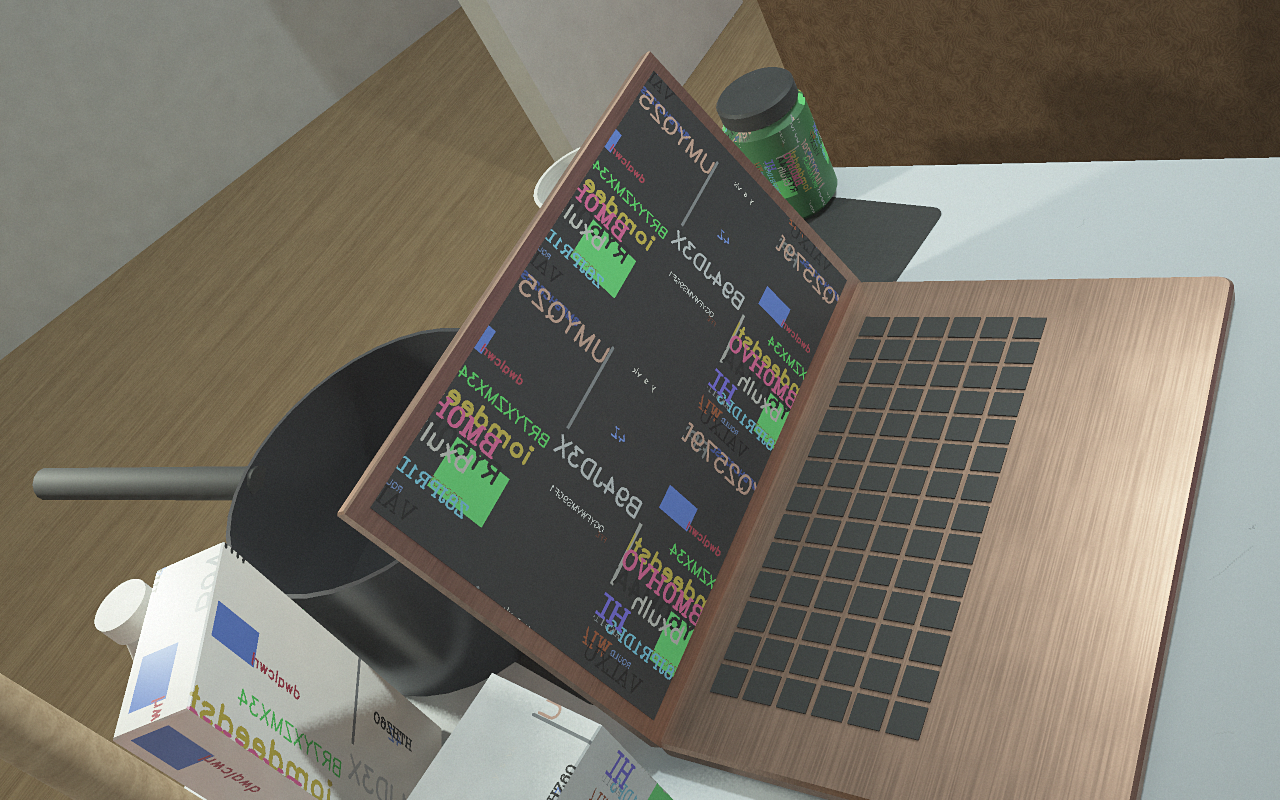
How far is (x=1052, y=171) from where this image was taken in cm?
73.7

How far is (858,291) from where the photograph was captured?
722mm

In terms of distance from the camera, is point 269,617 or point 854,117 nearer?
point 269,617

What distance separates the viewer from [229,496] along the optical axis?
2.310ft

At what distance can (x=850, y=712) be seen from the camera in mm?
529

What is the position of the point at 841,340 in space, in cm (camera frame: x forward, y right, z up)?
(69.9, 12.6, 3.7)

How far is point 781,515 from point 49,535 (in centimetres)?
254.1

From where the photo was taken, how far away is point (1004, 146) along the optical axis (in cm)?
111.0

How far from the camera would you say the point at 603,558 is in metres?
0.56

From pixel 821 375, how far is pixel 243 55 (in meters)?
3.33

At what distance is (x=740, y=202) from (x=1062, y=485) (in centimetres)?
24.8

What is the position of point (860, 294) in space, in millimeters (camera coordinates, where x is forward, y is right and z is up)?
(720, 142, 68)

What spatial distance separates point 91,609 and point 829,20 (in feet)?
6.71

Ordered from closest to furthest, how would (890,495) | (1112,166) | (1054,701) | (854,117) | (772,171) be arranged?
(1054,701), (890,495), (1112,166), (772,171), (854,117)

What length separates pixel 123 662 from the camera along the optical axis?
2.22m

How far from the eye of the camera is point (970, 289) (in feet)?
2.23

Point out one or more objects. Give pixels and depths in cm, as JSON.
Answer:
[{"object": "jar", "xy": [779, 136], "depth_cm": 76.4}, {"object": "box", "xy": [262, 696], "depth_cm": 50.4}]

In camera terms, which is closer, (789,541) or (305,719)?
(305,719)
